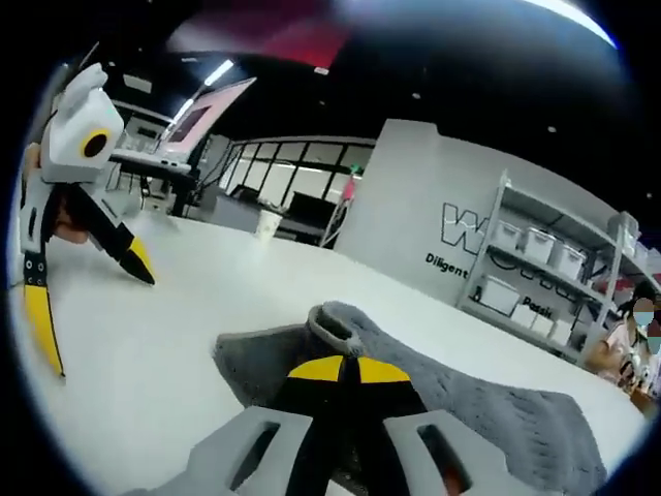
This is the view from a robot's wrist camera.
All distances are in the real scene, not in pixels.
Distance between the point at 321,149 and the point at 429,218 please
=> approx 2.86 metres
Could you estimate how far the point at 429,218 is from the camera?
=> Estimated at 2.44 metres.
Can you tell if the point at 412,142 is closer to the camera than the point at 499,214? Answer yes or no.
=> No
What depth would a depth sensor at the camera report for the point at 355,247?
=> I'd say 2.81 metres.
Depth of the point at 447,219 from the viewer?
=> 2.33 metres or so.
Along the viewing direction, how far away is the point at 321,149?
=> I'd say 4.13 metres.
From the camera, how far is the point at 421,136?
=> I'd say 2.48 metres.
